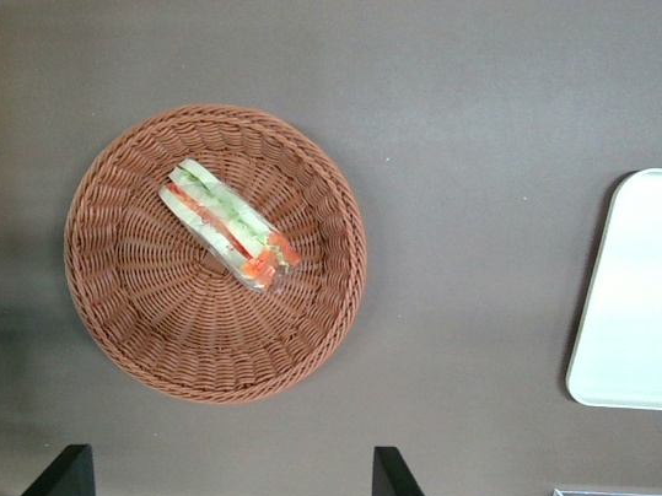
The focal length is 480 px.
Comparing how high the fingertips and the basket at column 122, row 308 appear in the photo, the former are lower.
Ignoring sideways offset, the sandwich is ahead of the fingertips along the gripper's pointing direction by 9.8 inches.
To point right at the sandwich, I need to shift 0.9 inches to the left and 2.9 inches up.
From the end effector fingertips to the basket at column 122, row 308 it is 14.8 inches.
